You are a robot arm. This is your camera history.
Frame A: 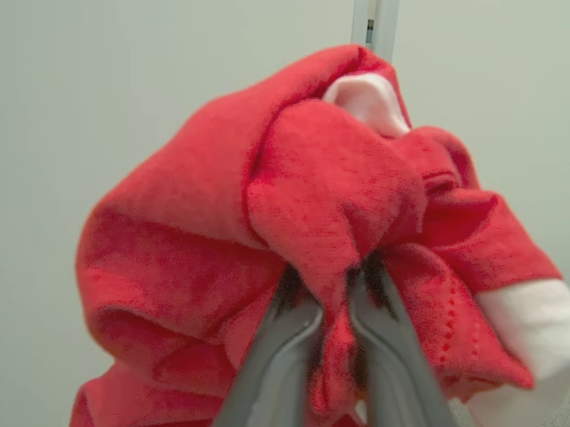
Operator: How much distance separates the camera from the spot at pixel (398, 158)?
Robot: ~8.4 cm.
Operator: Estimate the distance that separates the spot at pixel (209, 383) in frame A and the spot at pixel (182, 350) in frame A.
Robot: ~0.9 cm.
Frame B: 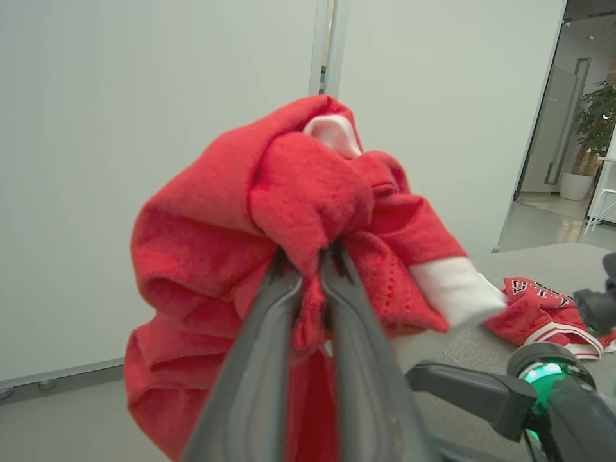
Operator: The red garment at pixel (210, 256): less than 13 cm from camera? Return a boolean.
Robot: True
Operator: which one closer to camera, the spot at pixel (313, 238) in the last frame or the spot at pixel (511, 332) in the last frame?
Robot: The spot at pixel (313, 238) in the last frame.
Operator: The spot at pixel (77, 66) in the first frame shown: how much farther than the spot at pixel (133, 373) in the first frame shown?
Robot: ~52.0 cm.
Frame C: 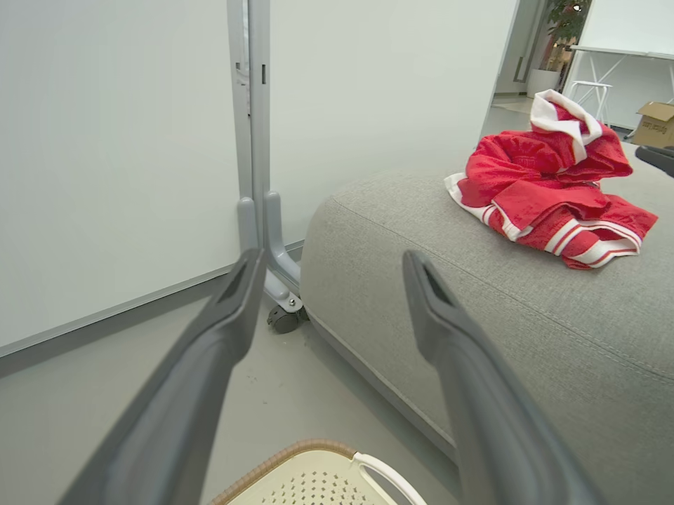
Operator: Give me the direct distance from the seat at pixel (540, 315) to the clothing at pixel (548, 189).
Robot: ~14.0 cm.
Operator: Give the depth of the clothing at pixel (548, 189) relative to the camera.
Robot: ~38.4 cm.
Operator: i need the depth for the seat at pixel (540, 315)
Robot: ~35.4 cm.
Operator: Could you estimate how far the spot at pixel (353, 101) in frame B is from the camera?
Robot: ~82.3 cm.
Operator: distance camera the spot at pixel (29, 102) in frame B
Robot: ~50.4 cm.
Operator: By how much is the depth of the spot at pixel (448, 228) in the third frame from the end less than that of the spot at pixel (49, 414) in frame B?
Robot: 55.3 cm.
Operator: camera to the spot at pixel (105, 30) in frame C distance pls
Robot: ~45.3 cm.
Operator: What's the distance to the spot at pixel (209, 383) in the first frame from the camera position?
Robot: ~10.1 cm.
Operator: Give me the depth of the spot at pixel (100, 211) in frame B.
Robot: ~61.6 cm.
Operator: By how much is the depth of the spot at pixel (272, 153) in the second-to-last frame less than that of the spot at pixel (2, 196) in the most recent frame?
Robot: 36.7 cm.
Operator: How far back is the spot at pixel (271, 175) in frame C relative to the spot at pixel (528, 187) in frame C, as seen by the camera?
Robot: ~37.1 cm.
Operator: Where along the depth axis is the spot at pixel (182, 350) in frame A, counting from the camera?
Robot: ~10.2 cm.
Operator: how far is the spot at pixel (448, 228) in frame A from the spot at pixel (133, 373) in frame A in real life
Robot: ~8.1 cm.
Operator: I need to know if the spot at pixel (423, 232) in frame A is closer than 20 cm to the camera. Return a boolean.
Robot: True
